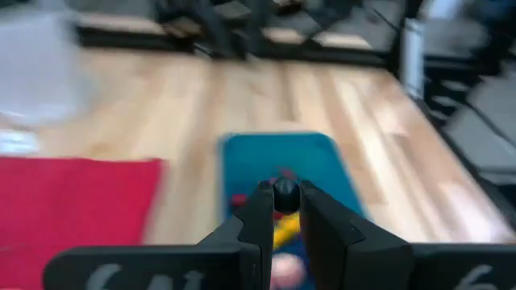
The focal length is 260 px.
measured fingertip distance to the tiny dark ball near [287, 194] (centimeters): 0.6
